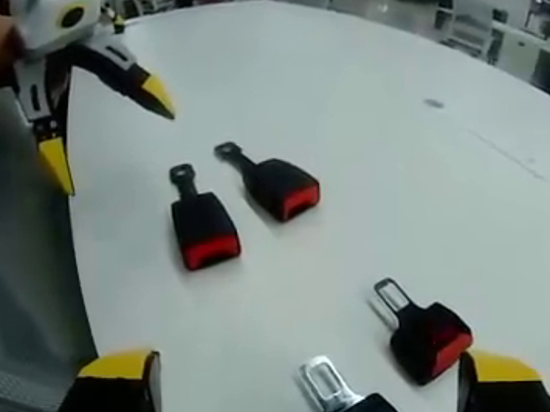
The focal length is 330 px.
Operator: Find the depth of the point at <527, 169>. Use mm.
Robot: 445 millimetres
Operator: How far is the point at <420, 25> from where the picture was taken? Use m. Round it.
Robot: 3.68 metres
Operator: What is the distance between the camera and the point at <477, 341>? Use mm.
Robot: 224 millimetres
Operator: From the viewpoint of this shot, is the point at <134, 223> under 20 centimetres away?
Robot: no
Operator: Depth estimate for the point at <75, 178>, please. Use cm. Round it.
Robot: 39 centimetres
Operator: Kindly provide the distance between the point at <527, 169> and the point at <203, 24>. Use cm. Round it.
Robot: 121 centimetres
